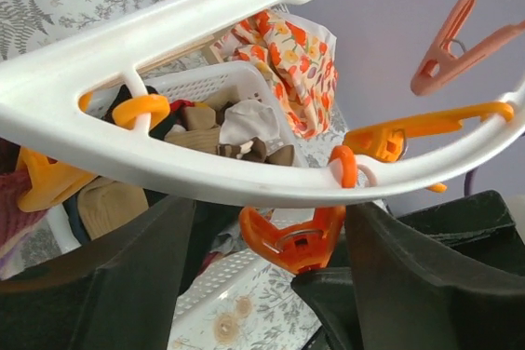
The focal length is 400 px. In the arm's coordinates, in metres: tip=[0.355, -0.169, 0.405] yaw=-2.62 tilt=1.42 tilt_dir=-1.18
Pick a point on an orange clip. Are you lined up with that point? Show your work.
Orange clip: pixel (296, 238)
Going straight down, the gripper lands at: (267, 194)
Offset right in the picture ≈ 0.014 m
Offset up in the picture ≈ -0.013 m
Picture right, in the arm's axes = (cos(yaw), sin(yaw)) = (cos(-2.62), sin(-2.62)) = (-0.867, -0.498)
Picture up, in the arm's axes = (-sin(yaw), cos(yaw)) = (0.498, -0.867)
Move = offset right * picture right + offset up * picture up = 0.014 * (-0.867, -0.498) + (-0.013) * (0.498, -0.867) = (-0.019, 0.004) m
Goal = tip + move = (0.355, -0.169) + (-0.019, 0.004) = (0.336, -0.165) m
Length of the move = sqrt((-0.019)^2 + 0.004^2) = 0.019 m
Lined up (within 0.02 m)? 0.019 < 0.02, so yes
